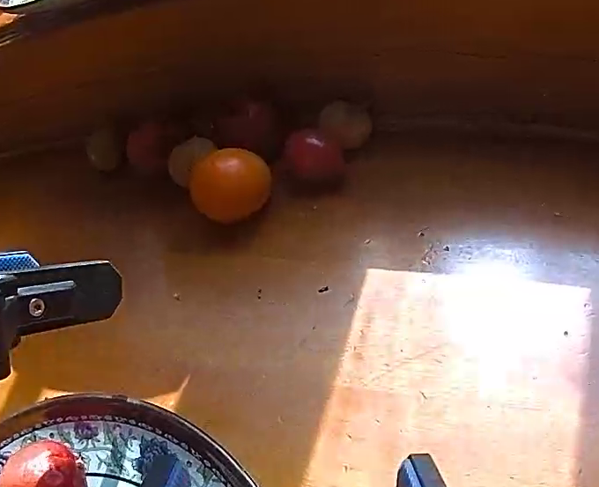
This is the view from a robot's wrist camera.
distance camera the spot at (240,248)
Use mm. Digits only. 238
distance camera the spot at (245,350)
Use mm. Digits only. 205
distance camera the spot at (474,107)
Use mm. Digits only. 241
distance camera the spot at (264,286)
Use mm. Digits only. 221
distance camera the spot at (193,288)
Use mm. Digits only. 231
